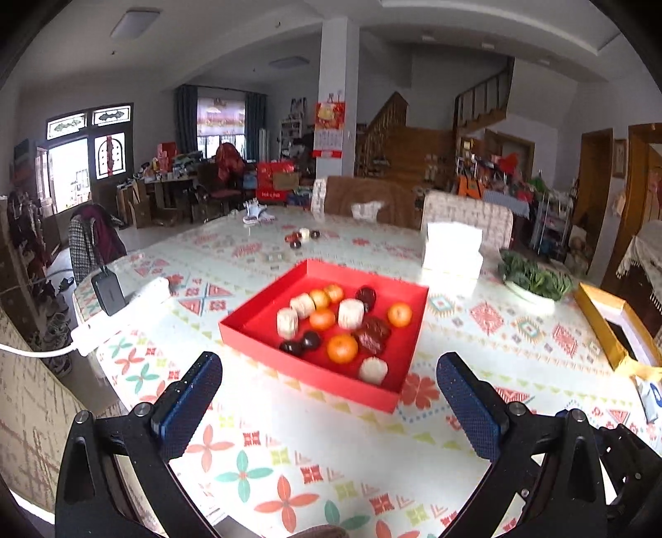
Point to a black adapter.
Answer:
[110, 296]

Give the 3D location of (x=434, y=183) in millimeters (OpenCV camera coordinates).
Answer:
(1453, -1326, 3168)

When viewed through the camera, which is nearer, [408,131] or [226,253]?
[226,253]

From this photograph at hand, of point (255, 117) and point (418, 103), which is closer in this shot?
point (418, 103)

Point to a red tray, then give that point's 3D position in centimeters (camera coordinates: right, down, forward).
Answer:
(257, 317), at (-10.9, 5.7, 36.7)

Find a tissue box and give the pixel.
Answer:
(452,253)

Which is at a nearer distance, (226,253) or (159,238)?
(226,253)

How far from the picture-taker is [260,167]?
8.987ft

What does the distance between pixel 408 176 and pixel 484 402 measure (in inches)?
156.88

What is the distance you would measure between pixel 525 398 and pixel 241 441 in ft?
1.09

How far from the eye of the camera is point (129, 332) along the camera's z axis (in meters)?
0.30

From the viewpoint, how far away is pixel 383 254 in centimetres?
60.7

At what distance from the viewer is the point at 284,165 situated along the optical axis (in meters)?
2.72

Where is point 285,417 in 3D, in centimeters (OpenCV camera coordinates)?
(-4.5, 13.9, 22.7)

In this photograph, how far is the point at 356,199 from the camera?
106.6 centimetres

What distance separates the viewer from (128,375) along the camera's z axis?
23.5 centimetres

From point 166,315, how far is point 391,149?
4.30 metres

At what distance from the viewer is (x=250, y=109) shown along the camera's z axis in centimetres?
544.7

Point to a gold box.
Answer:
(617, 331)

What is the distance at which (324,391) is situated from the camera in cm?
25.9

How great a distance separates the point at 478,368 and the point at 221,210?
3.73m
